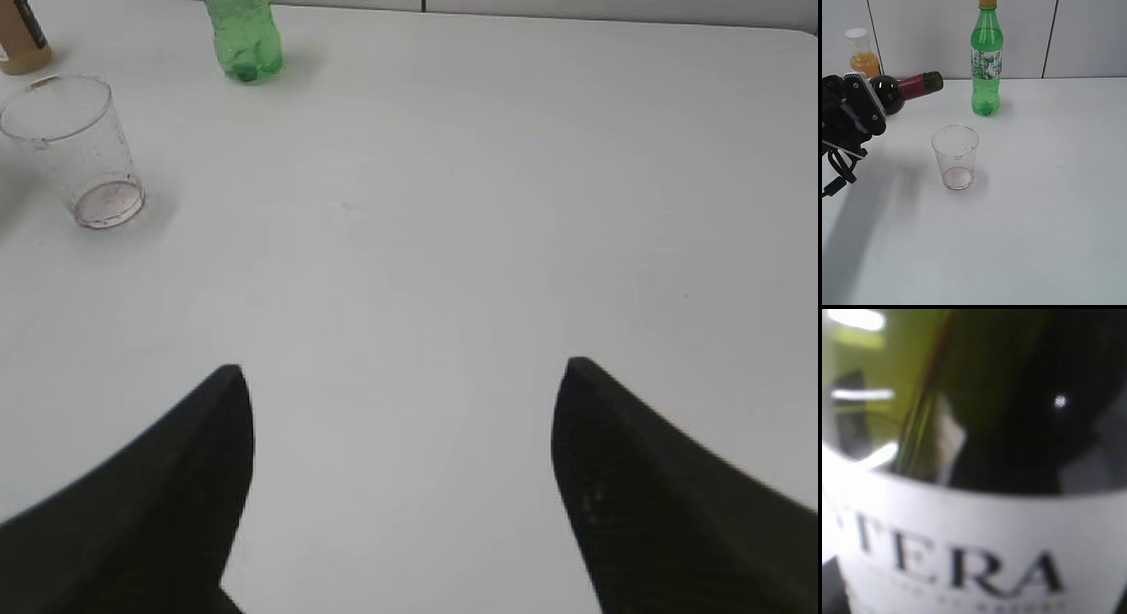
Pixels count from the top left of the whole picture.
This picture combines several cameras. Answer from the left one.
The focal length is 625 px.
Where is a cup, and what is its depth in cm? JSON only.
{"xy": [77, 152], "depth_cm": 41.5}
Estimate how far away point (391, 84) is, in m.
0.57
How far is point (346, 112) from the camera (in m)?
0.55
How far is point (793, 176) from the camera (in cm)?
47.7
